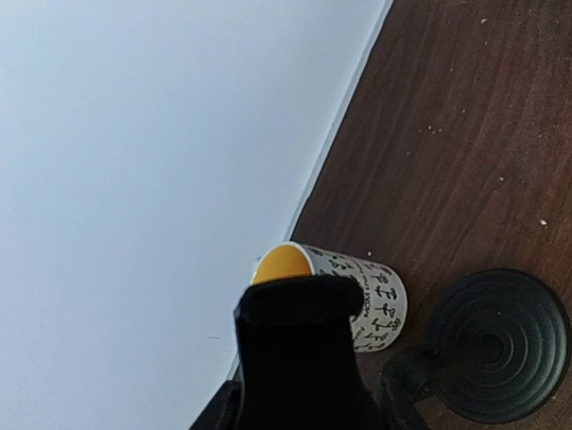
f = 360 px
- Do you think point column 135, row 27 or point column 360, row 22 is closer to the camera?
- Point column 135, row 27.
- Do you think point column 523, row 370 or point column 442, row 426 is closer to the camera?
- Point column 523, row 370.
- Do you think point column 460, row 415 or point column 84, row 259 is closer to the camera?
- Point column 460, row 415.
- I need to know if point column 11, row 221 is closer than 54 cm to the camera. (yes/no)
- Yes.
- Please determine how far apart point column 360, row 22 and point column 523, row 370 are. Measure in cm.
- 46.1 cm.
